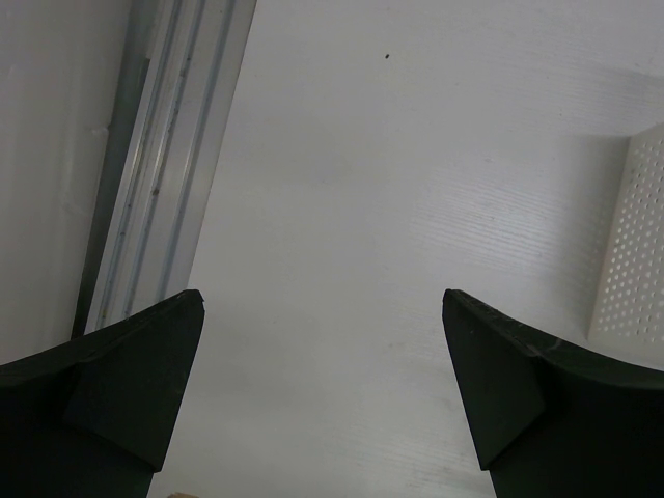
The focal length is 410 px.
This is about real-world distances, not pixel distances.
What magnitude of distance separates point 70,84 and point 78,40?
41mm

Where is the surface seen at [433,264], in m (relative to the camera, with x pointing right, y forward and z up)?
(0.091, 0.376, -0.008)

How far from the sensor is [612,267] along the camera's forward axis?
35.6cm

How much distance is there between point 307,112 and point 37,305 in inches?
12.65

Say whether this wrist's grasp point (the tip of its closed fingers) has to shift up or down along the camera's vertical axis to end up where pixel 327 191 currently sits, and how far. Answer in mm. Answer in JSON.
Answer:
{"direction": "up", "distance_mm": 75}

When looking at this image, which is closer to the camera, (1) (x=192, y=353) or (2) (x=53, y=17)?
(1) (x=192, y=353)

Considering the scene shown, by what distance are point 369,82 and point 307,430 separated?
1.084ft

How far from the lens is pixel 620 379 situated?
0.213ft

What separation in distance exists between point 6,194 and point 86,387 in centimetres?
33.6

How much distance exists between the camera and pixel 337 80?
38.3 cm

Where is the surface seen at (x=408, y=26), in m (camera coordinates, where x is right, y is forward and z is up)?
(0.070, 0.382, 0.217)

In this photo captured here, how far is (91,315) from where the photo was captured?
412 mm

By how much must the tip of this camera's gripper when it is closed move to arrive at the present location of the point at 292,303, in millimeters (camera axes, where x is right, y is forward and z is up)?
(-34, 229, -29)

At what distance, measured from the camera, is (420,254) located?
37.7 cm

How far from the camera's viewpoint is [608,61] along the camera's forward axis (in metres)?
0.377

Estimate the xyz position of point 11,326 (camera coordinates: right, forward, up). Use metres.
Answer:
(-0.289, 0.359, -0.064)

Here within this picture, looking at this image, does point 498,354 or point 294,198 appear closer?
point 498,354

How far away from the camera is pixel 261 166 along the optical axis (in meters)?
0.383

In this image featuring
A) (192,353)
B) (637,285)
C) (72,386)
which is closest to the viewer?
(72,386)

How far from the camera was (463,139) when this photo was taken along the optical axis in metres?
0.378

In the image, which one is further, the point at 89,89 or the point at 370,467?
the point at 89,89

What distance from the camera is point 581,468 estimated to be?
0.068 m

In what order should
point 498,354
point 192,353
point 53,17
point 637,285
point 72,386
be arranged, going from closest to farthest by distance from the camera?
point 72,386, point 498,354, point 192,353, point 637,285, point 53,17

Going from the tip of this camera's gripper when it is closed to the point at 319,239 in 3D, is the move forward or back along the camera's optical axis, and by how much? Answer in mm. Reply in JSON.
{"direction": "forward", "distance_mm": 230}

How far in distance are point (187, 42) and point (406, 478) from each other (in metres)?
0.472

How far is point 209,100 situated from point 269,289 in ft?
0.638

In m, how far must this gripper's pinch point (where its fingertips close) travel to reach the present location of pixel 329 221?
0.235
